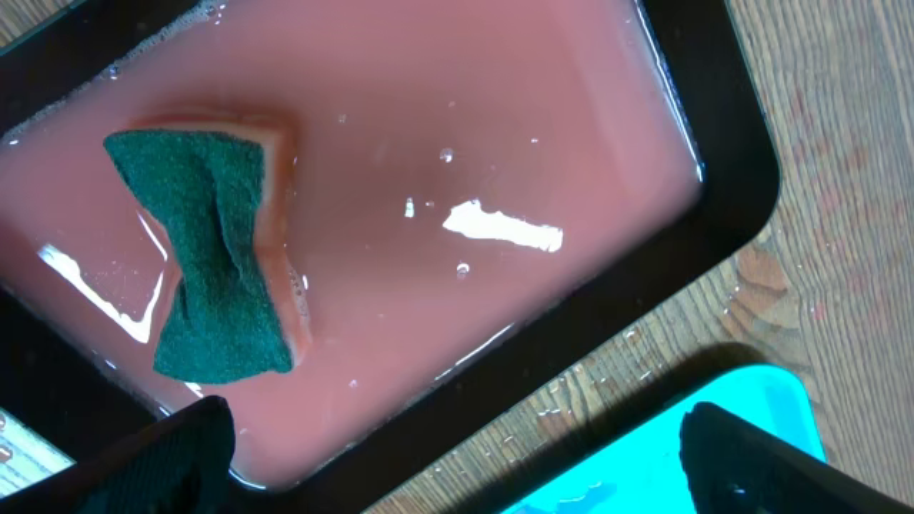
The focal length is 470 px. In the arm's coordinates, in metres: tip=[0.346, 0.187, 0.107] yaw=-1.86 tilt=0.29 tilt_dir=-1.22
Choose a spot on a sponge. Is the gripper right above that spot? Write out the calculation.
Sponge: at (204, 173)
Spot straight below the gripper: (396, 267)
Error right in the image ≈ -0.063 m
Error up in the image ≈ 0.043 m
Image right, in the arm's axes = (cos(yaw), sin(yaw)) = (cos(-1.86), sin(-1.86)) = (-0.285, -0.958)
Image up, in the arm's axes = (-sin(yaw), cos(yaw)) = (0.958, -0.285)
Move = error right · image right + error up · image up = -0.063 · (-0.285, -0.958) + 0.043 · (0.958, -0.285) = (0.059, 0.048) m
Target = tip + move = (0.346, 0.187) + (0.059, 0.048) = (0.405, 0.235) m
Length of the move = √(0.059² + 0.048²) = 0.076 m
Lined up (within 0.02 m)? 0.076 ≥ 0.02, so no
